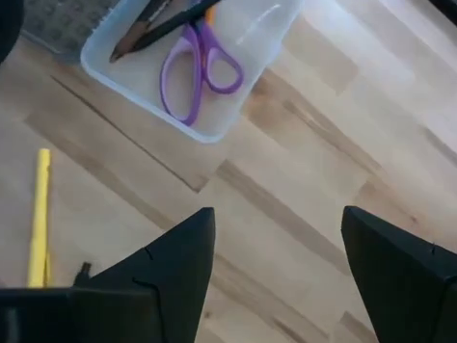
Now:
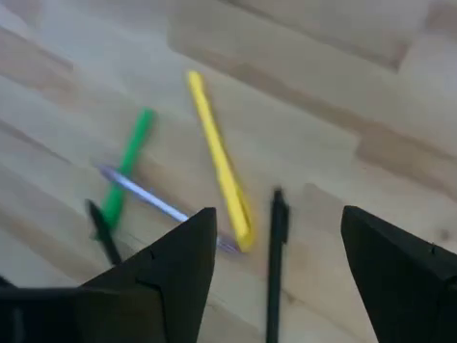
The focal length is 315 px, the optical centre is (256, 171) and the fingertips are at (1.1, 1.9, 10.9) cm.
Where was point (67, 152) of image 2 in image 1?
out of view
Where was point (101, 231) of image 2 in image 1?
out of view
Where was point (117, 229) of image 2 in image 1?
out of view
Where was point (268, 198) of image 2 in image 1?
[76, 271]
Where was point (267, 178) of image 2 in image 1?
[80, 252]
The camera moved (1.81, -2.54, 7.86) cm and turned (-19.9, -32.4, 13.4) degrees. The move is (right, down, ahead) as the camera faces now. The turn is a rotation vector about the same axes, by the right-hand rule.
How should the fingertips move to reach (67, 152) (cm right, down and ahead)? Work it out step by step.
Same point in image 1: out of view, so can't triangulate
Depth by eye ≈ 29.5 cm
Right of the camera ≈ -17.9 cm
Down from the camera ≈ -1.8 cm
From the fingertips = (right, down, depth) - fingertips = (-17.9, -1.8, 29.5) - (1.1, 1.9, 10.9) = (-19.0, -3.7, 18.6) cm
Would closing now pinch that exact spot? no
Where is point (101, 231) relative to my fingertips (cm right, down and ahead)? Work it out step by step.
Same point in image 1: out of view, so can't triangulate
Depth by eye ≈ 28.9 cm
Right of the camera = (x - centre x) × depth / focal length = (101 - 256) × 28.9 / 315 = -14.2 cm
Down from the camera = (y - centre y) × depth / focal length = (231 - 171) × 28.9 / 315 = 5.5 cm
From the fingertips = (right, down, depth) - fingertips = (-14.2, 5.5, 28.9) - (1.1, 1.9, 10.9) = (-15.3, 3.6, 18.0) cm
Would closing now pinch that exact spot? no
